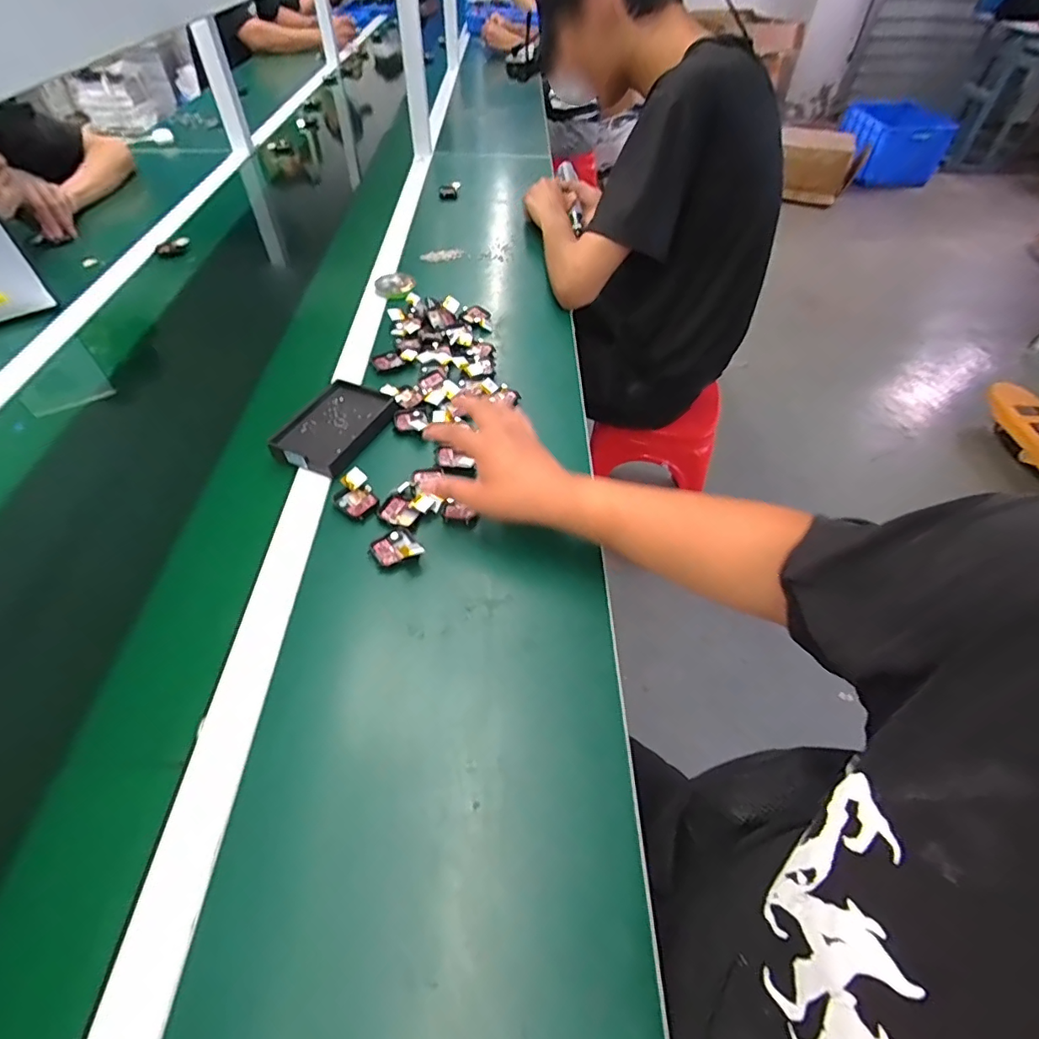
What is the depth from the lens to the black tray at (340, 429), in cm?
63.4
